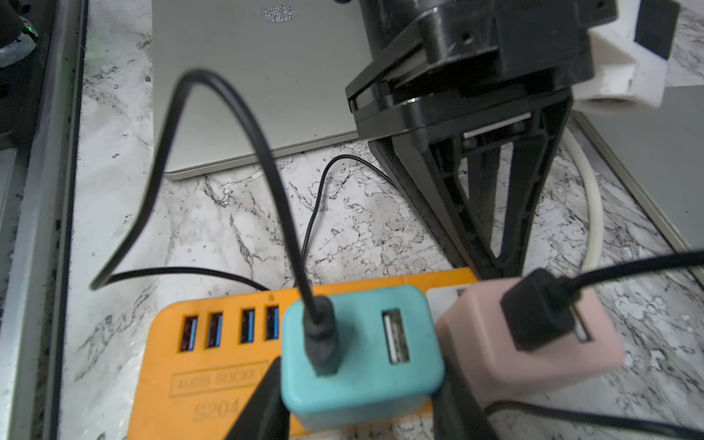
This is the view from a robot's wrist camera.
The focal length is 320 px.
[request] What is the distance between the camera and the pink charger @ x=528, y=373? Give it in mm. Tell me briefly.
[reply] Roughly 85 mm.
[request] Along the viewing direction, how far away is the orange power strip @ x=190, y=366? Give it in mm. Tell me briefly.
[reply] It's roughly 119 mm from the lens.
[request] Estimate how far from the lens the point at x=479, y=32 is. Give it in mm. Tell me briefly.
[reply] That's 84 mm.
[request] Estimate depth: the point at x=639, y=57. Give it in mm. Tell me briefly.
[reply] That's 127 mm.
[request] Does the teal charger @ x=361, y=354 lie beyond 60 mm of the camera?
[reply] Yes.
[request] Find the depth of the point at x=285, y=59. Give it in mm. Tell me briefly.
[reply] Maybe 263 mm.
